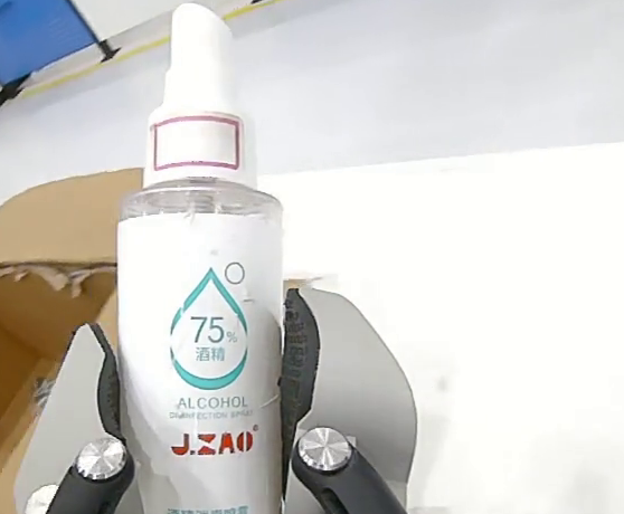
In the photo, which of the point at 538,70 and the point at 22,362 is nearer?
the point at 22,362

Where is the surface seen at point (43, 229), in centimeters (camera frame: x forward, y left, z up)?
(41.3, 21.9, 2.1)

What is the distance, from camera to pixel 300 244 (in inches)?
20.95

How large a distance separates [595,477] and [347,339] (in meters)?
0.255

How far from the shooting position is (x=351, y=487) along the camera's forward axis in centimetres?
8.0

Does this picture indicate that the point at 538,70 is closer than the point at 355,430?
No

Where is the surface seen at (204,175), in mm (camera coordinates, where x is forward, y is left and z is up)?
(112, 24, 16)

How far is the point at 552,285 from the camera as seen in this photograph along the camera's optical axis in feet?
1.265

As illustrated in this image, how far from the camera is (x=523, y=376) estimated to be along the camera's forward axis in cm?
34.8

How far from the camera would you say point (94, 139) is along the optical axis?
302.2cm

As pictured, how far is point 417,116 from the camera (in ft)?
5.949

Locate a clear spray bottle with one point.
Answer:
(199, 282)

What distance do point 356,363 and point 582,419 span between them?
0.268 m

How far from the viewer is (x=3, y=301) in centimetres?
45.7

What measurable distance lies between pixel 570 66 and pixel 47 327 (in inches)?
65.06

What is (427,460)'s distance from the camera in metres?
0.331

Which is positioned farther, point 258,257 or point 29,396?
point 29,396

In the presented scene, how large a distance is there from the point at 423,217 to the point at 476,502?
252 mm
